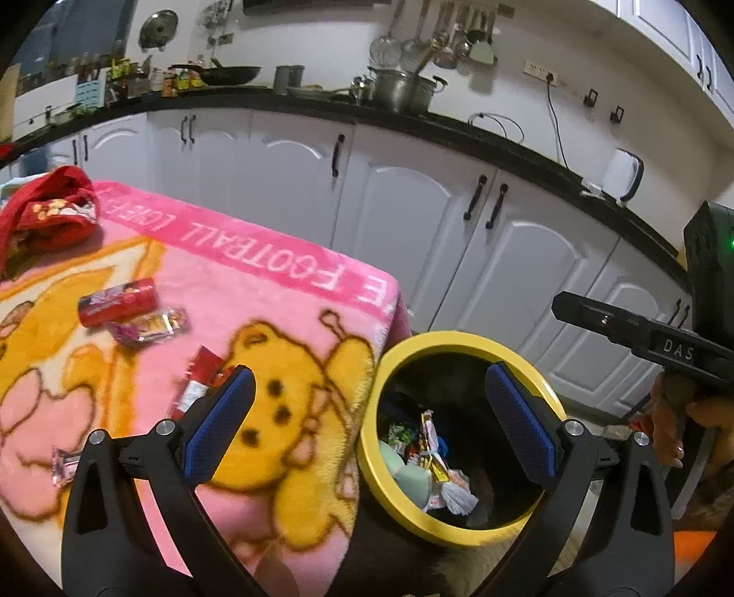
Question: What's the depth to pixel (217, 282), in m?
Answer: around 0.275 m

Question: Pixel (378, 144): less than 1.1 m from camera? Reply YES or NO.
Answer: YES

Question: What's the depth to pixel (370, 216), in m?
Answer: around 0.804 m

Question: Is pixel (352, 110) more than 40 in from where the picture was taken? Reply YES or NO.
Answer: NO

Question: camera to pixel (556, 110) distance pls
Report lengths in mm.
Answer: around 790 mm

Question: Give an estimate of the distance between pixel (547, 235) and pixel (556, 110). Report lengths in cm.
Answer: around 69.9 cm

